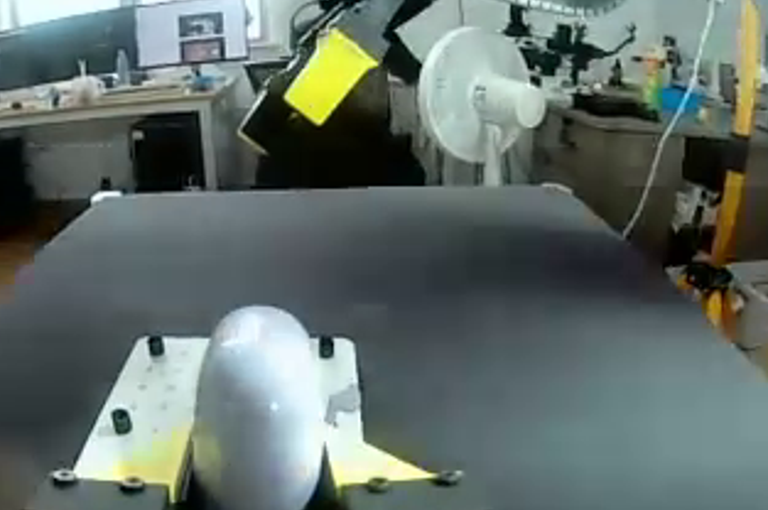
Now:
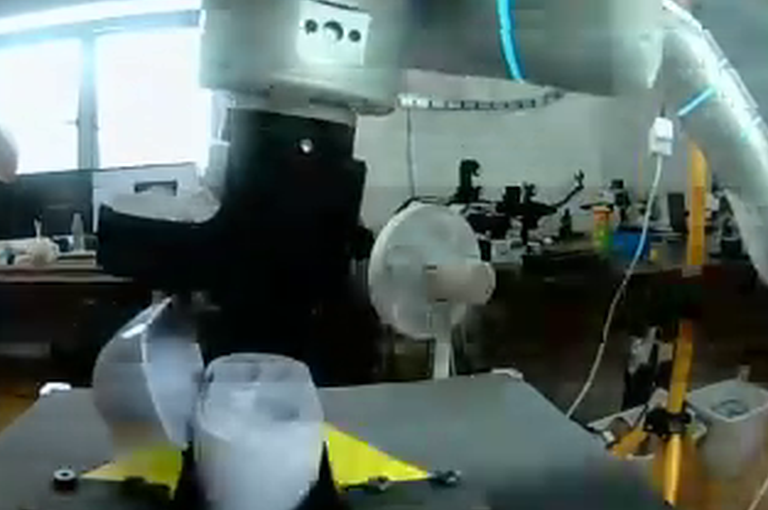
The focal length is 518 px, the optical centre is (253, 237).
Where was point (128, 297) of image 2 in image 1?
[177, 125]
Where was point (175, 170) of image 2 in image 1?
[220, 2]
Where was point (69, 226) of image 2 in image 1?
[114, 63]
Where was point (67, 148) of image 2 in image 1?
out of view
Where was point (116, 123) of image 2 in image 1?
out of view
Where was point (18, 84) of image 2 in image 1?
out of view
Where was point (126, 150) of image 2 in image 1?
out of view
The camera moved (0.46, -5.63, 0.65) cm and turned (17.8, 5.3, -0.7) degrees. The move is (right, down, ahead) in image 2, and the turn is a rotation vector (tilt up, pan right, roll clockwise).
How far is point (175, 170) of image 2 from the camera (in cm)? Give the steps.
Same point in image 1: (220, 2)
Lens distortion: too large to triangulate
Depth by eye ≈ 260.2 cm
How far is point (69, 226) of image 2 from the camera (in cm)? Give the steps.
Same point in image 1: (114, 63)
Lens distortion: too large to triangulate
Depth by eye ≈ 258.1 cm
